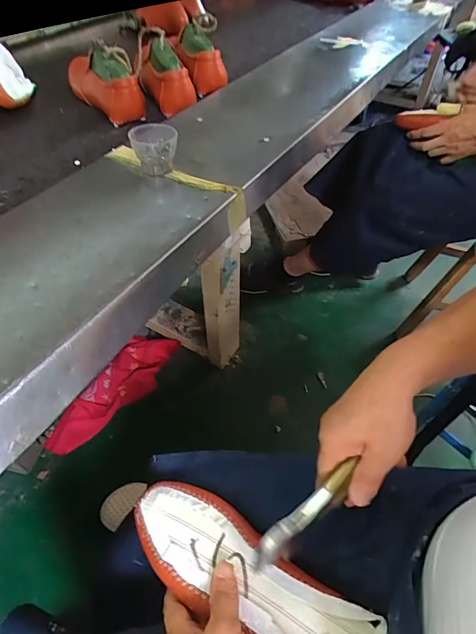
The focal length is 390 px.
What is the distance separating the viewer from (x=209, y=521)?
390mm

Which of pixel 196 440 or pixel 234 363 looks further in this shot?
pixel 234 363

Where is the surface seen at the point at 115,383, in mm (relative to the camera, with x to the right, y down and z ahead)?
(-343, 187, 1098)

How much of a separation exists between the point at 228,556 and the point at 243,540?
20 millimetres

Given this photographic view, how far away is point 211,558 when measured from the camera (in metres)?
0.365

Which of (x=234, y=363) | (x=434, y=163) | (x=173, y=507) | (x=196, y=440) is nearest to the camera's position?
(x=173, y=507)

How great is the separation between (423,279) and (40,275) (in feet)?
4.090

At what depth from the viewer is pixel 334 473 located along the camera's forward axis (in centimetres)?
35.0

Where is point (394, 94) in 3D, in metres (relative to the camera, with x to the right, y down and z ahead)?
(0.888, -1.263, 2.221)

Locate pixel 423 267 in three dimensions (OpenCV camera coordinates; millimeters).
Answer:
(635, -171, 1336)

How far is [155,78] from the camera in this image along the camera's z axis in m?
0.766

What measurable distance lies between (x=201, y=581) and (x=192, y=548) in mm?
29

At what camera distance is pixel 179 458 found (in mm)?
478

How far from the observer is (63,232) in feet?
1.539

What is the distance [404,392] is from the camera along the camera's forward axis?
0.333 metres

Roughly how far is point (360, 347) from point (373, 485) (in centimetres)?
89.7

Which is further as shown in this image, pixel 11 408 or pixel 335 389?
pixel 335 389

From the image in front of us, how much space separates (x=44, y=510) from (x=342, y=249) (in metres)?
0.923

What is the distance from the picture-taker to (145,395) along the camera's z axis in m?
1.076

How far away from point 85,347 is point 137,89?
55.4 cm

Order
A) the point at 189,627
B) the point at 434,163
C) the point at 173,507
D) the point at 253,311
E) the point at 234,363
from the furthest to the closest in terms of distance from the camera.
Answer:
the point at 253,311
the point at 234,363
the point at 434,163
the point at 173,507
the point at 189,627

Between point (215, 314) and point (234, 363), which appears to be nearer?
point (215, 314)

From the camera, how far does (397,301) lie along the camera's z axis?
1326mm
